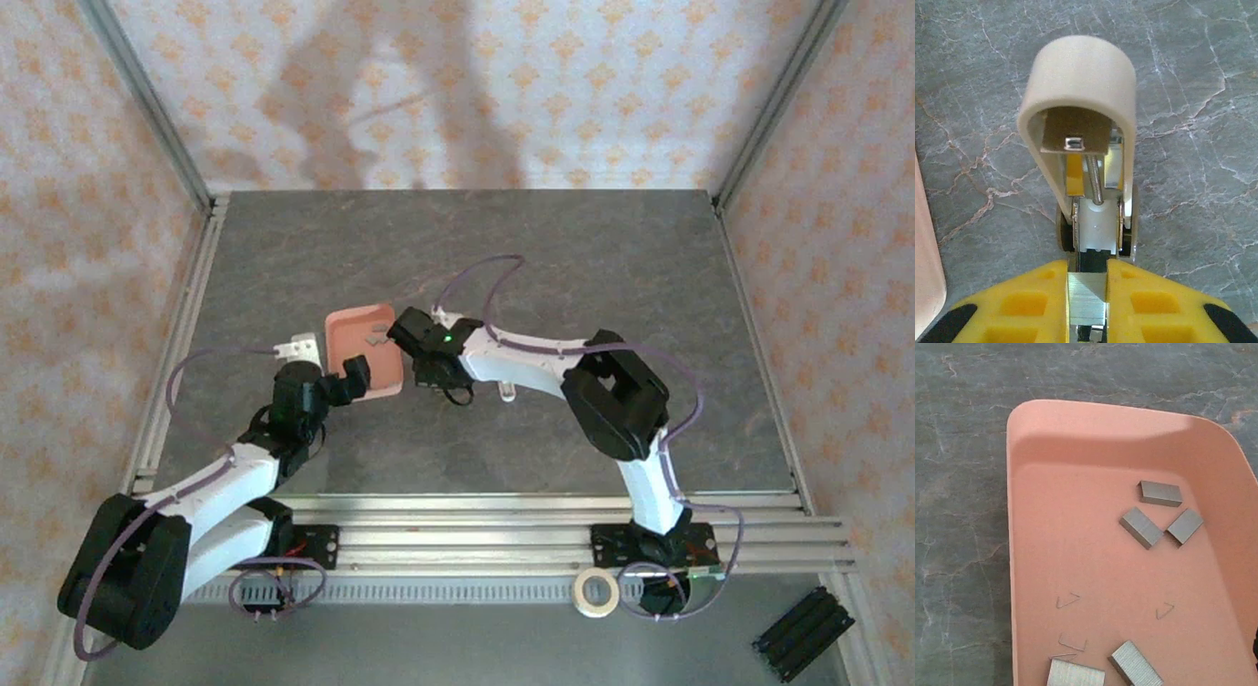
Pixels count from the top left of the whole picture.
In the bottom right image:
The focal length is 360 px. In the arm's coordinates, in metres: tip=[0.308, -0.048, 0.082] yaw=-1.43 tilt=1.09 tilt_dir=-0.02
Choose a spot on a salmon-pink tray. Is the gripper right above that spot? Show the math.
Salmon-pink tray: pixel (1086, 558)
Going straight down, the gripper lands at: (1030, 680)
Offset right in the picture ~ 0.026 m
Offset up in the picture ~ 0.059 m
Picture right, in the arm's axes = (cos(yaw), sin(yaw)) = (cos(-1.43), sin(-1.43)) = (0.140, -0.990)
Picture up, in the arm's axes = (-sin(yaw), cos(yaw)) = (0.990, 0.140)
Move = offset right * picture right + offset up * picture up = 0.026 * (0.140, -0.990) + 0.059 * (0.990, 0.140) = (0.062, -0.017) m
Goal = tip + move = (0.308, -0.048) + (0.062, -0.017) = (0.370, -0.065) m
Length of the move = sqrt(0.062**2 + (-0.017)**2) = 0.064 m
Lined up (within 0.02 m)? 0.064 >= 0.02, so no
